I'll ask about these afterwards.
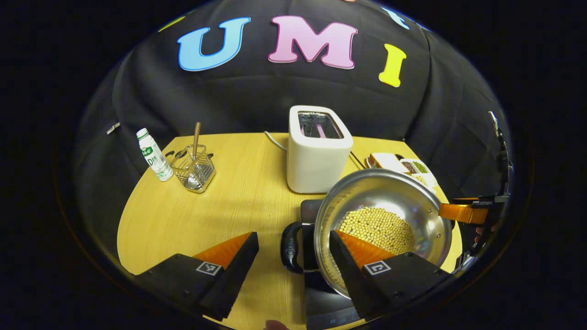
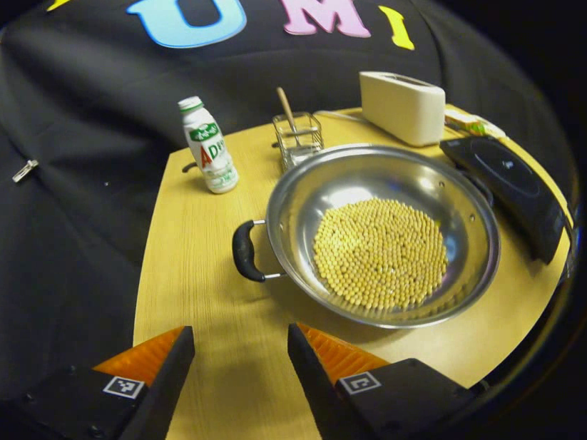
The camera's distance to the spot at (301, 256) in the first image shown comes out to 211 mm.
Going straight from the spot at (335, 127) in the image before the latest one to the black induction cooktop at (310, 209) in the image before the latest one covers 205 mm.
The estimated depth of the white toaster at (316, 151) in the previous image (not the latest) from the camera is 259 mm.
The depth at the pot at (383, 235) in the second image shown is 280 mm.
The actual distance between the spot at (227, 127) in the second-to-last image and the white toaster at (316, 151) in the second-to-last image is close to 516 mm.
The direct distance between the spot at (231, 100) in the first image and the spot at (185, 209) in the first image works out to 499 mm.
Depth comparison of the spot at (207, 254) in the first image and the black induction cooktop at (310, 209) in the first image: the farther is the black induction cooktop at (310, 209) in the first image.
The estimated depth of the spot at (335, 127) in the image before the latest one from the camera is 304 mm.
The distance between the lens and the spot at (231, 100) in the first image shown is 516 mm.
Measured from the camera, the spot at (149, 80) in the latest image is 406 mm away.
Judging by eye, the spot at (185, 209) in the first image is 279 mm from the camera.
